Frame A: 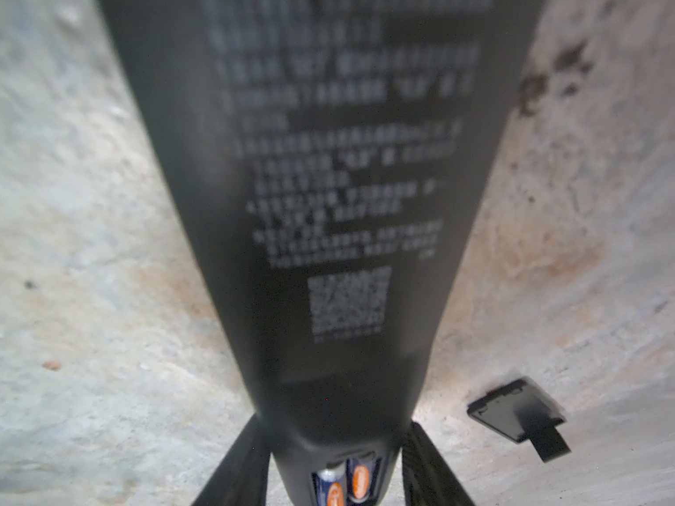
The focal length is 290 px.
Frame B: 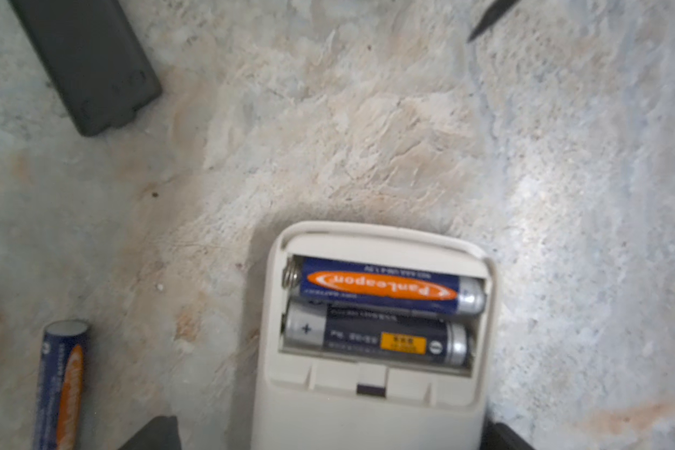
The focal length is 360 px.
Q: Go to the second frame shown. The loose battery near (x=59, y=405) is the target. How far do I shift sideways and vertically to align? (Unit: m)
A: 0.070 meters left and 0.007 meters up should do it.
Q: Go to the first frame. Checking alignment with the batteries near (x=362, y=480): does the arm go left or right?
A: Going by the photo, right.
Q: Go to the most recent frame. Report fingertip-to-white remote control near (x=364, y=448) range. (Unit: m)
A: The fingertips are 0.013 meters from the white remote control near (x=364, y=448).
